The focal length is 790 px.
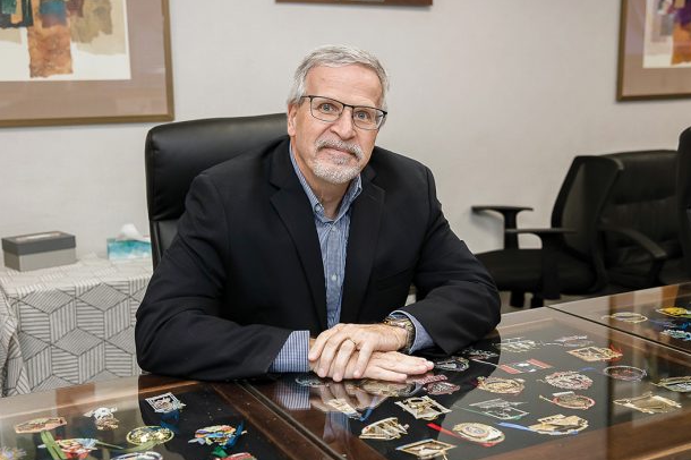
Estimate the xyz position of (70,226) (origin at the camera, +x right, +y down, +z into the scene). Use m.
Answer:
(-1.11, -0.02, 3.19)

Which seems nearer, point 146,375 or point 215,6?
point 146,375

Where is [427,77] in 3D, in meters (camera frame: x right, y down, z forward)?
(0.39, -0.72, 3.78)

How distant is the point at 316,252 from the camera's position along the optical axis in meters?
1.81

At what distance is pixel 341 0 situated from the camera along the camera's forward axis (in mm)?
3507

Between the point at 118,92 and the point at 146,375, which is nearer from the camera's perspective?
the point at 146,375

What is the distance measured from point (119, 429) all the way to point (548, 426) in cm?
64

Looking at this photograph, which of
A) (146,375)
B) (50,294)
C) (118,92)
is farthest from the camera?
(118,92)

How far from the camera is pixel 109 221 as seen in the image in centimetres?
325

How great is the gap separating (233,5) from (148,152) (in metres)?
1.45

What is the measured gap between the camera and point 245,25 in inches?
132

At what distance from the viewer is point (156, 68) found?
3.22m

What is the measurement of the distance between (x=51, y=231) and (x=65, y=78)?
1.97 feet

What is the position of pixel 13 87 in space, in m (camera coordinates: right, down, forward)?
(-1.26, -0.54, 3.01)

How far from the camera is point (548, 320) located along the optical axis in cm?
174

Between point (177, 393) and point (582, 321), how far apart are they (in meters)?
0.89

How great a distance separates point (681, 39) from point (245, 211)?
3.42 meters

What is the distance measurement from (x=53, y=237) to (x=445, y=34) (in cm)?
201

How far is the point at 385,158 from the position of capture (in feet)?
6.79

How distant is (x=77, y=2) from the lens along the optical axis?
305 cm

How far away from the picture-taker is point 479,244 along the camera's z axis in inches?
159

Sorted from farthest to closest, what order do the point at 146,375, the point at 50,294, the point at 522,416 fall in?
the point at 50,294 → the point at 146,375 → the point at 522,416

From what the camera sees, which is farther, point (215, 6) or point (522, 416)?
point (215, 6)
